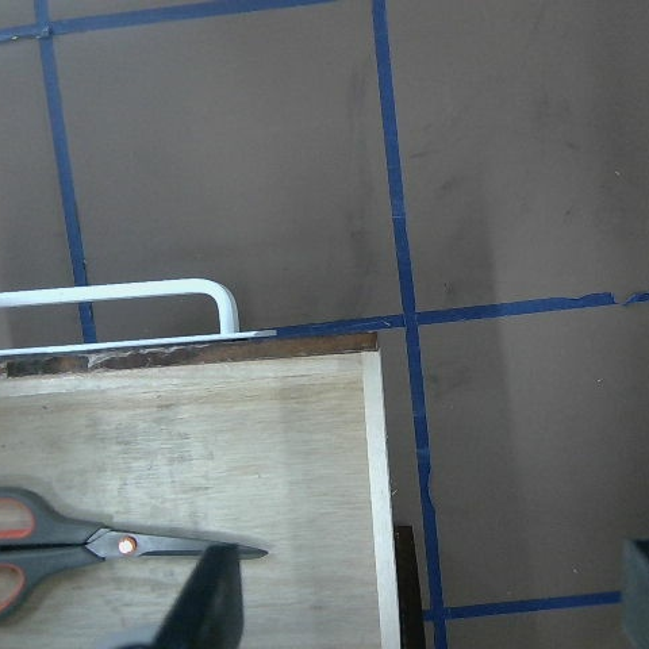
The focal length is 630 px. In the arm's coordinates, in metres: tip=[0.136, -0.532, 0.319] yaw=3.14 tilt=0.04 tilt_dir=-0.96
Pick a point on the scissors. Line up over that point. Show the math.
Scissors: pixel (23, 541)
Where the gripper would land: (406, 374)
Offset right in the image ≈ -0.221 m
Offset up in the image ≈ -0.073 m
Image right, in the arm's axes = (cos(yaw), sin(yaw)) = (cos(3.14), sin(3.14)) = (-1.000, 0.002)
Image up, in the arm's axes = (-sin(yaw), cos(yaw)) = (-0.002, -1.000)
Move = offset right · image right + offset up · image up = -0.221 · (-1.000, 0.002) + (-0.073) · (-0.002, -1.000) = (0.221, 0.073) m
Goal = tip + move = (0.136, -0.532) + (0.221, 0.073) = (0.357, -0.459) m
Distance to move = √(0.221² + 0.073²) = 0.233 m
Lined up before the move (within 0.02 m)? 0.233 ≥ 0.02, so no
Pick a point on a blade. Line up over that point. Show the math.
Blade: pixel (111, 544)
Where the gripper would land: (406, 374)
Offset right in the image ≈ -0.172 m
Offset up in the image ≈ -0.076 m
Image right, in the arm's axes = (cos(yaw), sin(yaw)) = (cos(3.14), sin(3.14)) = (-1.000, 0.002)
Image up, in the arm's axes = (-sin(yaw), cos(yaw)) = (-0.002, -1.000)
Move = offset right · image right + offset up · image up = -0.172 · (-1.000, 0.002) + (-0.076) · (-0.002, -1.000) = (0.172, 0.076) m
Goal = tip + move = (0.136, -0.532) + (0.172, 0.076) = (0.308, -0.456) m
Distance to move = √(0.172² + 0.076²) = 0.188 m
Lined up before the move (within 0.02 m)? 0.188 ≥ 0.02, so no
